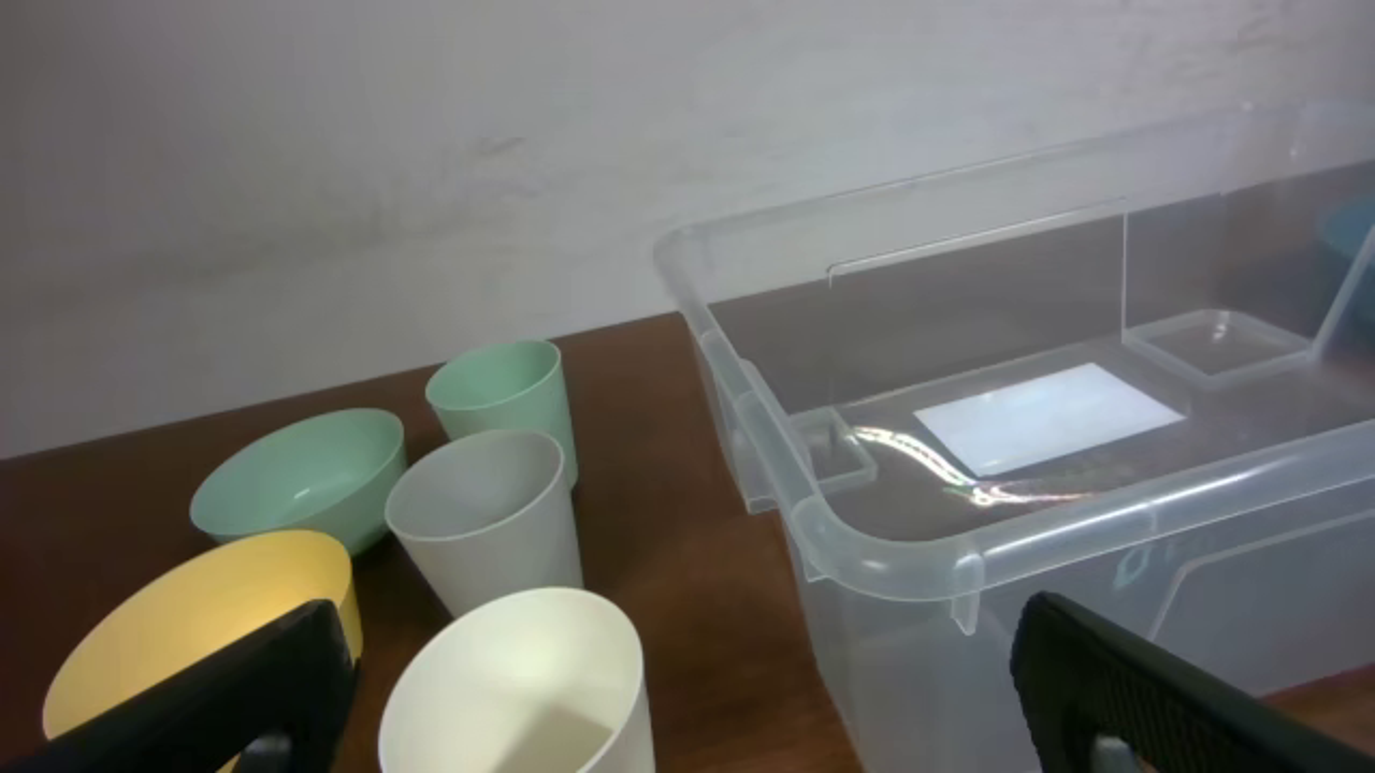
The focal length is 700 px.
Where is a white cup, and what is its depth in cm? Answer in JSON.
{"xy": [518, 698], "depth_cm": 24.7}
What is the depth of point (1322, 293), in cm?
39.3
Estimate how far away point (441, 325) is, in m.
0.61
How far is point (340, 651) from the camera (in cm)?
9.4
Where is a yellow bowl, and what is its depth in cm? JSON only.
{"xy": [273, 570], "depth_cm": 34.1}
